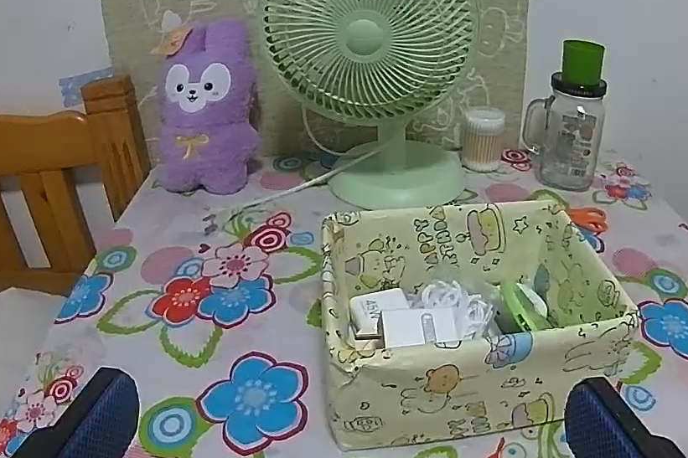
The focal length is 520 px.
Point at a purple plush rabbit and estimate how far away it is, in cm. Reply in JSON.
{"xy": [209, 137], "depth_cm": 61.5}
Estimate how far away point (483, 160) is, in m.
0.675
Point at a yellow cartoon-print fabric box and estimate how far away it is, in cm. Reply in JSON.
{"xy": [470, 387], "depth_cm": 28.5}
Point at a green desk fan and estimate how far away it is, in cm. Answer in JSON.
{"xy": [368, 17], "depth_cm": 43.9}
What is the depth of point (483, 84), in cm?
70.0
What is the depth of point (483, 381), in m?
0.284
